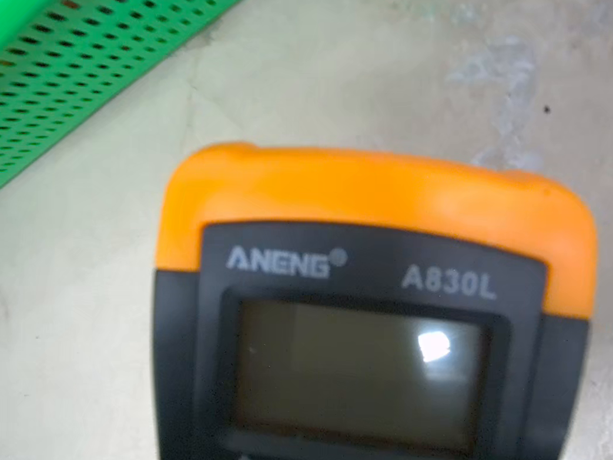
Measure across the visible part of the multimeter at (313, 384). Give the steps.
Actual span ≈ 7.2 cm
Edges: (155, 376), (574, 398)
Span in the image = √((574 - 155)² + (398 - 376)²) = 420 px
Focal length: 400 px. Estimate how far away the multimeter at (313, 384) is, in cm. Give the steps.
Depth = focal length × actual span / span in the image = 400 × 7.2 / 420 = 6.9 cm
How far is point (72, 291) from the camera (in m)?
0.240
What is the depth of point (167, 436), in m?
0.070
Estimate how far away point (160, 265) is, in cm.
6.7
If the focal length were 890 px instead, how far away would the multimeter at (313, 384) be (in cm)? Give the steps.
Depth = focal length × actual span / span in the image = 890 × 7.2 / 420 = 15.3 cm
